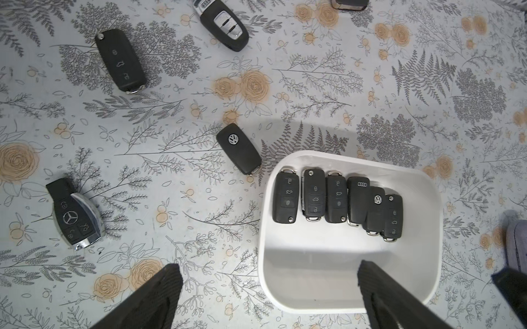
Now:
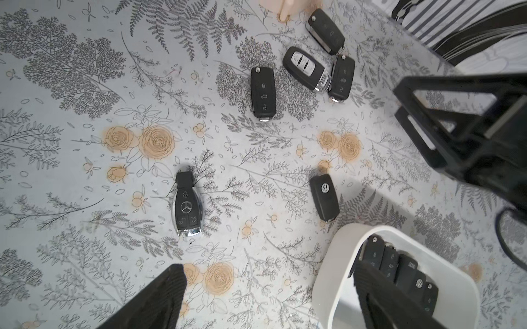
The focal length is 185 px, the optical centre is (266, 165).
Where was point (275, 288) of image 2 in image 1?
[218, 263]
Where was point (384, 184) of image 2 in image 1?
[309, 112]
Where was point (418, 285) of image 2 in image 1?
[377, 202]
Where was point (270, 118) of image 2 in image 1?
[144, 87]
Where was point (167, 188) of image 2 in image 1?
[48, 206]
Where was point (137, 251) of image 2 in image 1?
[39, 283]
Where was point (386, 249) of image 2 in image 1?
[329, 178]
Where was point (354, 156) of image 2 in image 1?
[264, 94]
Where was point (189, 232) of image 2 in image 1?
[85, 242]
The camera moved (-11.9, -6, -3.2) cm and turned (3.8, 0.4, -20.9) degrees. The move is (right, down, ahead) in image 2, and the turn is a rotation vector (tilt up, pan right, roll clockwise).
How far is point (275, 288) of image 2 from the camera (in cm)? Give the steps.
Match in image 1: (218, 263)
Lens distortion: small, but non-square pixels can throw off triangulation
Depth by eye ≈ 26.4 cm
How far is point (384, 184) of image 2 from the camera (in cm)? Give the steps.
Match in image 1: (309, 112)
Lens distortion: small
Without the rotation = (309, 112) rotated by (-3.8, -0.4, 20.9) degrees = (321, 143)
Shift in x = 321 - 384 = -63 px
Pixels from centre = 321 - 266 = 55 px
Depth = (focal length × move right - pixels from centre × move ahead) / shift = (185 × (-11.9) - 55 × (-3.2)) / (-63) = (-2201.5 - (-176)) / (-63) = -2025.5 / (-63) = 32.2 cm
